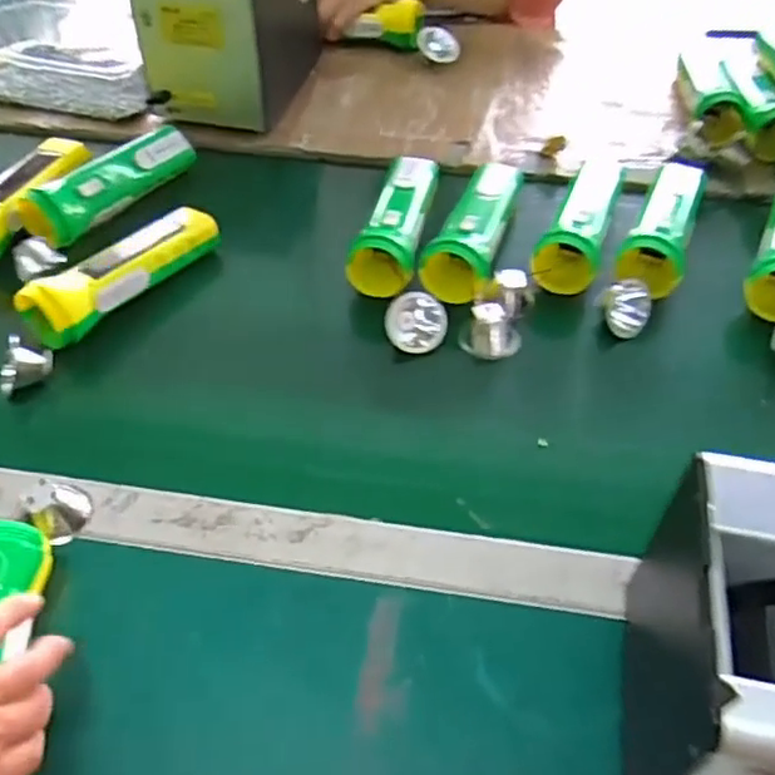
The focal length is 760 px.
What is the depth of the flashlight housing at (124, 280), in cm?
58.6
